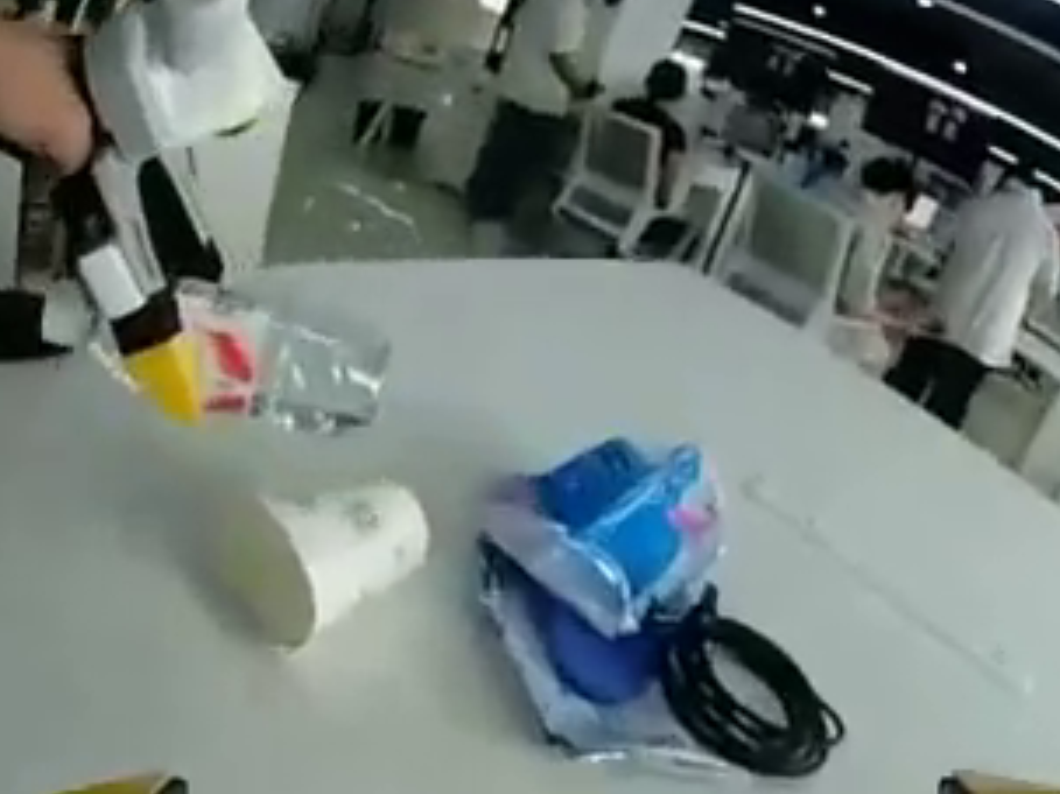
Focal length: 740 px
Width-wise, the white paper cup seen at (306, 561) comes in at 5.1 cm.
